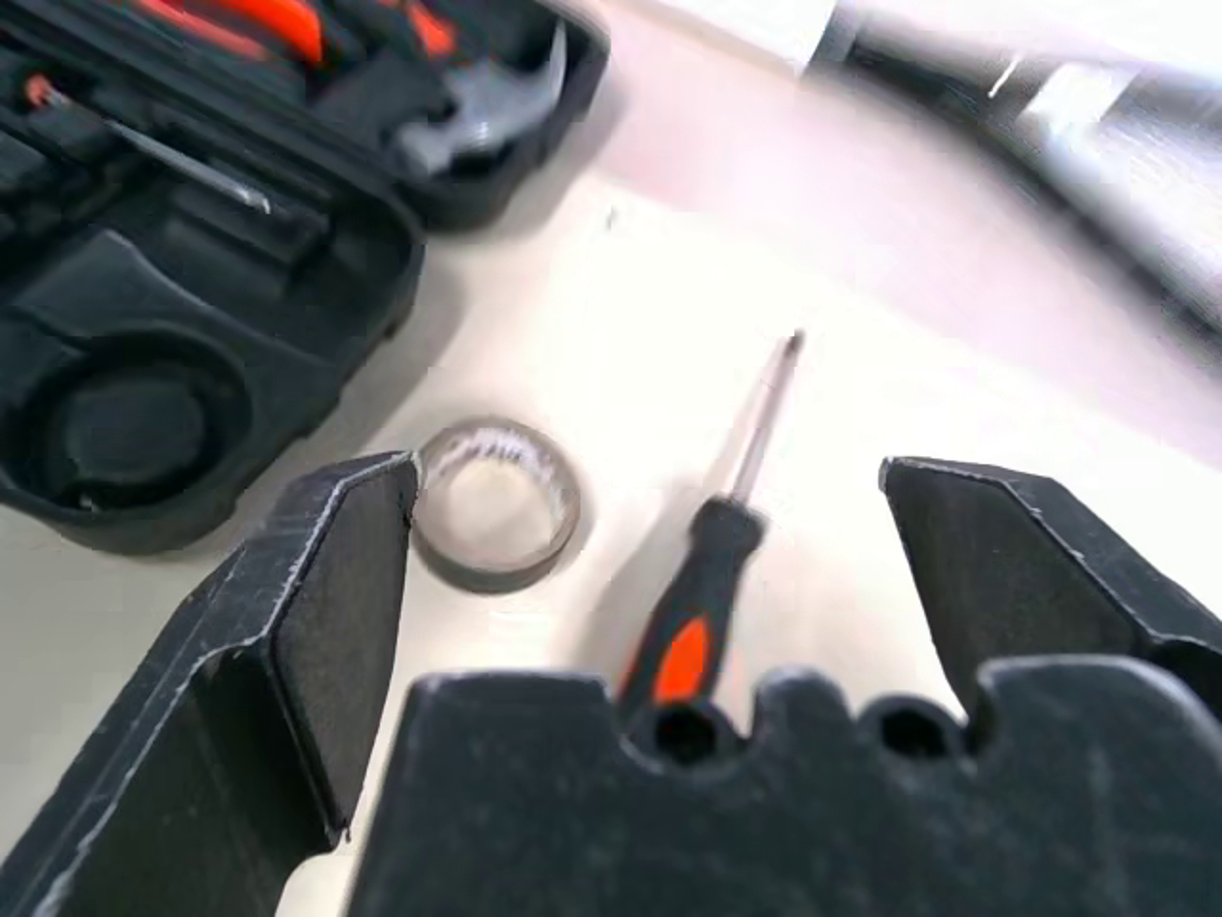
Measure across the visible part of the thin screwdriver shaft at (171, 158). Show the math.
True size ≈ 5.9 cm
Endpoints: (107, 127), (270, 207)
Size in the image = √((270 − 107)² + (207 − 127)²) = 182 px
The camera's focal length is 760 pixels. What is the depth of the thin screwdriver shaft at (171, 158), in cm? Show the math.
Depth = focal length × true size ÷ size in the image = 760 × 5.9 ÷ 182 = 24.6 cm
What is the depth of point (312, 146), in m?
0.23
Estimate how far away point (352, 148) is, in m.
0.24
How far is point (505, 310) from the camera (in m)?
0.25
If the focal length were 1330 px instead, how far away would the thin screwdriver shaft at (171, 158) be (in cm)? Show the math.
Depth = focal length × true size ÷ size in the image = 1330 × 5.9 ÷ 182 = 43.1 cm
